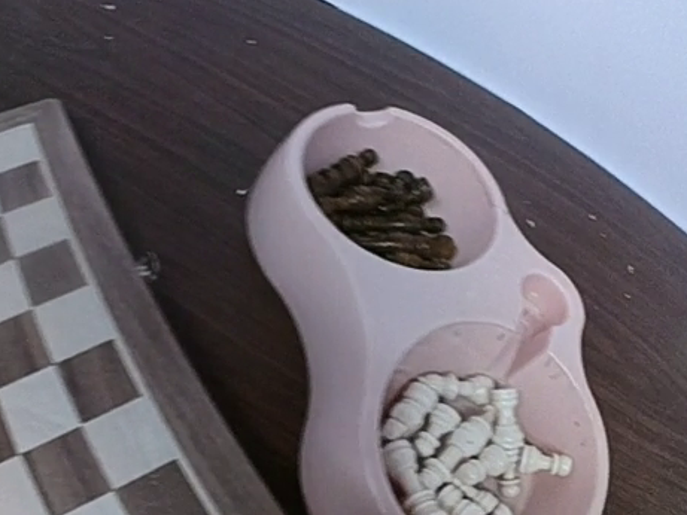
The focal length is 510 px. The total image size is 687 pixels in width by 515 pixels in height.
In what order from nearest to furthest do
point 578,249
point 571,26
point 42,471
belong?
point 42,471 → point 578,249 → point 571,26

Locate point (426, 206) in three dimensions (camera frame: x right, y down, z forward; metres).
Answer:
(0.056, -0.035, 0.338)

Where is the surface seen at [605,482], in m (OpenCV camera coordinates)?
(0.132, 0.111, 0.212)

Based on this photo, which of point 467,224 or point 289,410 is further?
point 467,224

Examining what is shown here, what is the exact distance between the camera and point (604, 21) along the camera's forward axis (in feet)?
1.36

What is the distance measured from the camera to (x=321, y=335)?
0.25m

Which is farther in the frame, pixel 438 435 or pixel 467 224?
pixel 467 224

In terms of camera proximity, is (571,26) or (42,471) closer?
(42,471)

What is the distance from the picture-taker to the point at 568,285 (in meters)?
0.28

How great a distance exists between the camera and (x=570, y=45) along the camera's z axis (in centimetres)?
44.8

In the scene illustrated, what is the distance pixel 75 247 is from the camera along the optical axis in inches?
8.90

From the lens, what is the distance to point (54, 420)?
0.583 feet

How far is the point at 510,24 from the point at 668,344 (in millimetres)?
341

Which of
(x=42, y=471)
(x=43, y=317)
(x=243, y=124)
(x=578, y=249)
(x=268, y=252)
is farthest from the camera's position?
(x=578, y=249)

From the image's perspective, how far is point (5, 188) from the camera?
0.23m

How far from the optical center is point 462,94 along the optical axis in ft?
1.53

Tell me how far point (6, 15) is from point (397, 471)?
47.3 centimetres

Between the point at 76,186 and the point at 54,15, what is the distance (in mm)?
240

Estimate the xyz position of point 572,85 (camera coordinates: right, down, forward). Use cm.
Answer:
(24.0, -18.2, 47.4)

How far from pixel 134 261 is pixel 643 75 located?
48.8 centimetres

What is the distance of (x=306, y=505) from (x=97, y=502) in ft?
0.31

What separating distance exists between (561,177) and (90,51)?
16.73 inches

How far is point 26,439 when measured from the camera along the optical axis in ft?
0.55
